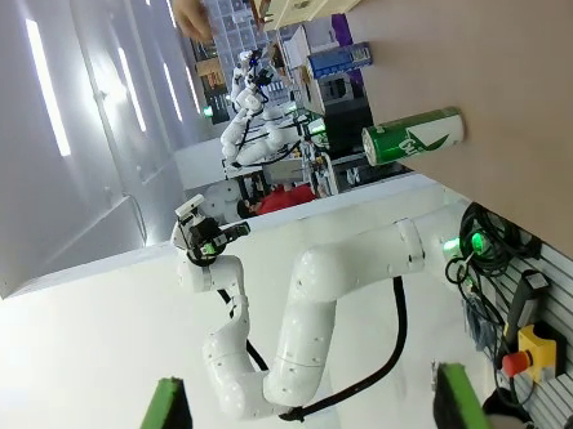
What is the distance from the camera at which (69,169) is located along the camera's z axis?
293.4 cm

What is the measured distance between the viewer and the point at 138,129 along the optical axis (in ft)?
14.449

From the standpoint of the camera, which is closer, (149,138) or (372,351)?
(372,351)

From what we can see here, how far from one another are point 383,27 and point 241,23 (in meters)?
5.151

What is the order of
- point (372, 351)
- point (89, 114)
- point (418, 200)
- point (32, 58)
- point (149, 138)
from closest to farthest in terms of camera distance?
1. point (418, 200)
2. point (372, 351)
3. point (32, 58)
4. point (89, 114)
5. point (149, 138)

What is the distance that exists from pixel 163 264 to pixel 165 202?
312.8 cm

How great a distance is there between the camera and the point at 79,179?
307.0 centimetres

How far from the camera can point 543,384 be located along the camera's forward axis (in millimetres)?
727

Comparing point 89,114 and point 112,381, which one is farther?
point 89,114

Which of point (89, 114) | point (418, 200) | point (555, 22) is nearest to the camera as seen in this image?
point (555, 22)

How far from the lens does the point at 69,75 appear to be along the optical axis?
3147 mm

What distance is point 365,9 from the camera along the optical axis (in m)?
0.847

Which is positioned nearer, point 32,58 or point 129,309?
point 129,309

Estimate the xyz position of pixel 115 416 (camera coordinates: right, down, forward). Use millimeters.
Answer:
(-834, 985, 2014)

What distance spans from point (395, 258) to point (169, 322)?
50.44 inches

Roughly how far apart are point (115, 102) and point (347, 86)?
82.10 inches

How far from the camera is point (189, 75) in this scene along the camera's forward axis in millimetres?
6282

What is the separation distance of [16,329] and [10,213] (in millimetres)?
642

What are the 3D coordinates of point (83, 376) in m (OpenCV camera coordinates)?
(-0.961, 0.763, 1.960)

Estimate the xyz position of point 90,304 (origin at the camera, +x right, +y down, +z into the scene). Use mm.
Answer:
(-850, 389, 1874)

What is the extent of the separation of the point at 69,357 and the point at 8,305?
382mm

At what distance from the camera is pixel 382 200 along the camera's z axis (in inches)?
69.61

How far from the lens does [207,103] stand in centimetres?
627.3
